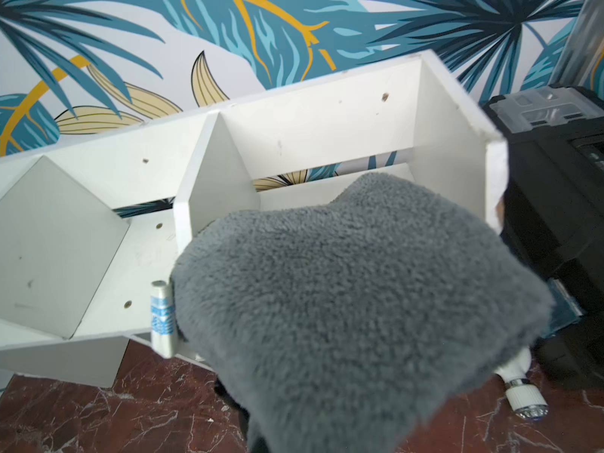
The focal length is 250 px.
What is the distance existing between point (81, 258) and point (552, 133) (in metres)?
0.634

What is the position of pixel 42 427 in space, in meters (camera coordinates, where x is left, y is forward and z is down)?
(0.469, 0.492, 0.339)

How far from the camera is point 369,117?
0.785 feet

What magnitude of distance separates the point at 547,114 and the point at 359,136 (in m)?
0.355

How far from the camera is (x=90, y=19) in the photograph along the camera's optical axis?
1.337 feet

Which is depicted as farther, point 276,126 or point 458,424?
point 458,424

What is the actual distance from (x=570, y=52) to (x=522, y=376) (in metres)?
0.501

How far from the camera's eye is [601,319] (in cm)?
23.5

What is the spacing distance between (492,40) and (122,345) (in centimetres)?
86.9

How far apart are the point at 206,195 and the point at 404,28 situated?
0.428 m

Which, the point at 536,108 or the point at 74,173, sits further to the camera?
the point at 536,108

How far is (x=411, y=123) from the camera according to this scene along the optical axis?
244mm

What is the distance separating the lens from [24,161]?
0.904ft

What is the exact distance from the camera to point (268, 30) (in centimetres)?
41.4

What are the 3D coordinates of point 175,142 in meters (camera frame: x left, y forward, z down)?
(0.125, 0.261, -0.078)

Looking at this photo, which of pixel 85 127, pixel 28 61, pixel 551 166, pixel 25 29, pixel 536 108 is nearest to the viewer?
pixel 551 166

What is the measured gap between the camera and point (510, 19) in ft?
1.284

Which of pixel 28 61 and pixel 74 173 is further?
pixel 28 61

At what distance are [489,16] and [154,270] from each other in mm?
601

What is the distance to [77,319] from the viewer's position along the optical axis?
0.916ft

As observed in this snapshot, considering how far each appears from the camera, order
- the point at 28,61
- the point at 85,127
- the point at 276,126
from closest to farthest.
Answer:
the point at 276,126
the point at 28,61
the point at 85,127

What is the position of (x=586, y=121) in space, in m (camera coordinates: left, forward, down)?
(-0.420, 0.349, -0.145)

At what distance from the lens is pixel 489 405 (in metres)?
0.342
